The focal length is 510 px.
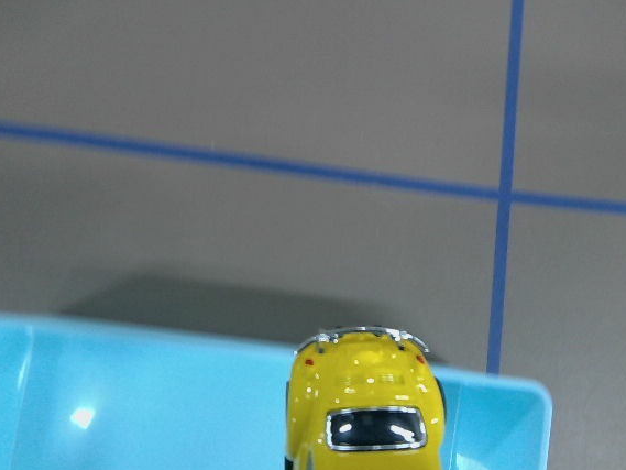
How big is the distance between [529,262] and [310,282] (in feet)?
0.54

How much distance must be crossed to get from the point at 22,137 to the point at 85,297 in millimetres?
119

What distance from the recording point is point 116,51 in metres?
0.36

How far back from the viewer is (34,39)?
1.182ft

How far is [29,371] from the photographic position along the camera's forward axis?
0.34 metres

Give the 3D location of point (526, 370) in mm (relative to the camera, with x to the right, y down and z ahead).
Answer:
(158, 100, 371)

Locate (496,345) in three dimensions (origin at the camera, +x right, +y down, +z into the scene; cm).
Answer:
(13.6, 8.1, 37.1)

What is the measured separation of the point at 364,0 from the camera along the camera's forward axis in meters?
0.39

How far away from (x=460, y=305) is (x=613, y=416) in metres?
0.14

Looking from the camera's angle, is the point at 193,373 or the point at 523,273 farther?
the point at 523,273

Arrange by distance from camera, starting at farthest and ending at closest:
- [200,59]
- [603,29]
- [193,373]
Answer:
1. [603,29]
2. [200,59]
3. [193,373]

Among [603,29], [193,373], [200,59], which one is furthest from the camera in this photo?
[603,29]

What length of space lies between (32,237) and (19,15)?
0.513 ft

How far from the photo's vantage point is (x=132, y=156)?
35.8 cm

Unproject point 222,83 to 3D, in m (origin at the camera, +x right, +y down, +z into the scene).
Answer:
(-0.065, -0.109, 0.369)

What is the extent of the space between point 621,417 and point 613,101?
0.799 ft

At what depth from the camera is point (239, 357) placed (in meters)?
0.35

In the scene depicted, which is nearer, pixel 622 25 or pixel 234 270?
pixel 234 270

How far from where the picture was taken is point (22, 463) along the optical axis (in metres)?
0.33

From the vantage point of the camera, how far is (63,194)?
353mm

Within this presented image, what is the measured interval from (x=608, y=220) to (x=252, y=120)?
282 mm

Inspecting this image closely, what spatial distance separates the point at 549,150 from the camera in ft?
1.27
